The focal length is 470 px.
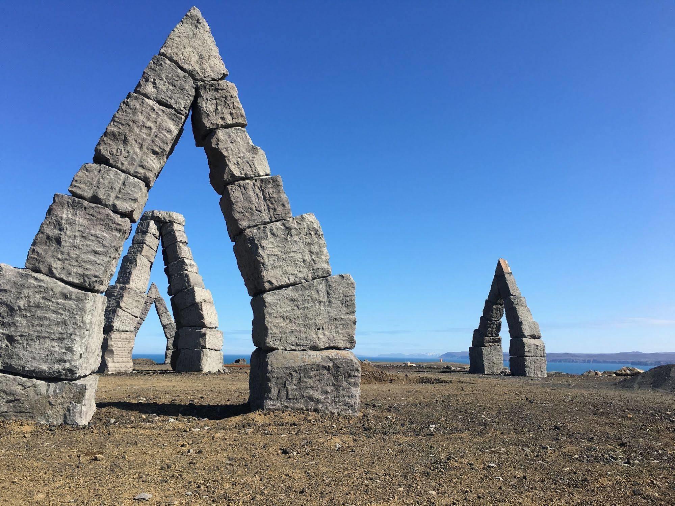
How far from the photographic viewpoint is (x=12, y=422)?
5004 mm

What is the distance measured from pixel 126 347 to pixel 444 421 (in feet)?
37.5

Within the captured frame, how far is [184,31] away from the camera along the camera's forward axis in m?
6.43

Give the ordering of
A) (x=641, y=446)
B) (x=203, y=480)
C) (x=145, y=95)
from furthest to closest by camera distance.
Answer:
(x=145, y=95)
(x=641, y=446)
(x=203, y=480)

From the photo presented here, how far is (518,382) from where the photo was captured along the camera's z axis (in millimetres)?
12758

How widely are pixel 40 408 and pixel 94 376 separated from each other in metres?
0.67

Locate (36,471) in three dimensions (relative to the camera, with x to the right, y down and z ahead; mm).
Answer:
(-2319, 1689, 3656)

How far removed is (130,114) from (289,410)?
417cm

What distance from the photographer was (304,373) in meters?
5.85

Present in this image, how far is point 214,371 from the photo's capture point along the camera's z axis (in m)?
14.8

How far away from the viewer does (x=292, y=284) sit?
617 cm

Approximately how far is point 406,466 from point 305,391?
80.5 inches

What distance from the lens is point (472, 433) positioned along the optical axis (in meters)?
5.38

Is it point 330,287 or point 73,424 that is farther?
point 330,287

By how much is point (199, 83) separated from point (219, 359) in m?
10.6

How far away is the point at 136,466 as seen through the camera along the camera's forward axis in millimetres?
3840

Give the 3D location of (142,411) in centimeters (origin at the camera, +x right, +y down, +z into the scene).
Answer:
(-250, 204, 609)

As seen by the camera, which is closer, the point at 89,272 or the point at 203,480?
the point at 203,480

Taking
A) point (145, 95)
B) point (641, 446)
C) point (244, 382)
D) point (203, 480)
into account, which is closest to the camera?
point (203, 480)

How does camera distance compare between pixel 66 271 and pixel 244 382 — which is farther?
pixel 244 382

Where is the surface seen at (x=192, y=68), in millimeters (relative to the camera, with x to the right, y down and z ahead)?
(-1953, -2496, 6402)

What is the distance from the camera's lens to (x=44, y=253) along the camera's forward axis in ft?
17.6

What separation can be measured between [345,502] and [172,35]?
236 inches
